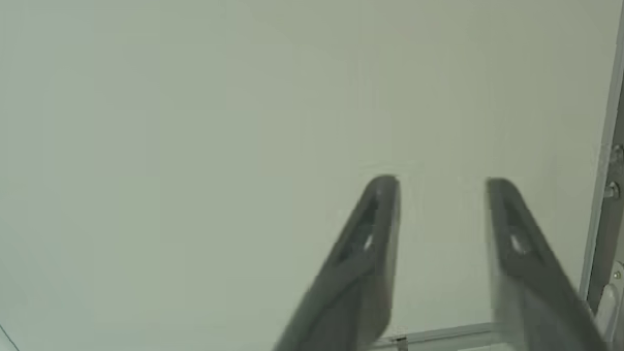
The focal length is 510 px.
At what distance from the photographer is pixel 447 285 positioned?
3.357 feet

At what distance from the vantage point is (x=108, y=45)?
792mm

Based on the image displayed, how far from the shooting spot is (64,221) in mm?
966

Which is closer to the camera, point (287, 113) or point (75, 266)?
point (287, 113)

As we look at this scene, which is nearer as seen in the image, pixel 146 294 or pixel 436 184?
pixel 436 184

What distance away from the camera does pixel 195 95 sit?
0.826m

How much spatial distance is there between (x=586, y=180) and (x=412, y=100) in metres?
0.377

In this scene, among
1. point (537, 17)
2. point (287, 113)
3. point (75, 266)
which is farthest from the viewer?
point (75, 266)

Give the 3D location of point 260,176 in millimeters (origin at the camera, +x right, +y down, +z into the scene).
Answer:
(-83, 0, 900)

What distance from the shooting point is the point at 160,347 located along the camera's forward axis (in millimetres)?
1136

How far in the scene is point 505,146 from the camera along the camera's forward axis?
842mm

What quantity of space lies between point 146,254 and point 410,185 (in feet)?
1.613

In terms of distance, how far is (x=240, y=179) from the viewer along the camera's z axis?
0.905 metres

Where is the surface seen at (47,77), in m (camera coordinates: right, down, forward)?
(-0.380, -0.144, 0.824)

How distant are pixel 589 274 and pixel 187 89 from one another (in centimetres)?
86.0

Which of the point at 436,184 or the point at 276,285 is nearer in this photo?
the point at 436,184

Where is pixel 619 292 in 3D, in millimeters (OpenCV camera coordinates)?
(554, 219, 842)

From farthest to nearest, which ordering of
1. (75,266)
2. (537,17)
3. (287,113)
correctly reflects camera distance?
(75,266) → (287,113) → (537,17)

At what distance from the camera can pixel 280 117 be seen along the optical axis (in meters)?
0.838

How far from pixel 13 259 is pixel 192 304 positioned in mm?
312

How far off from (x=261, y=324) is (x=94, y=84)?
56.1 centimetres

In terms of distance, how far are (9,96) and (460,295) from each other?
85.7 centimetres

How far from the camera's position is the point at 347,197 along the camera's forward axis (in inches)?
36.01
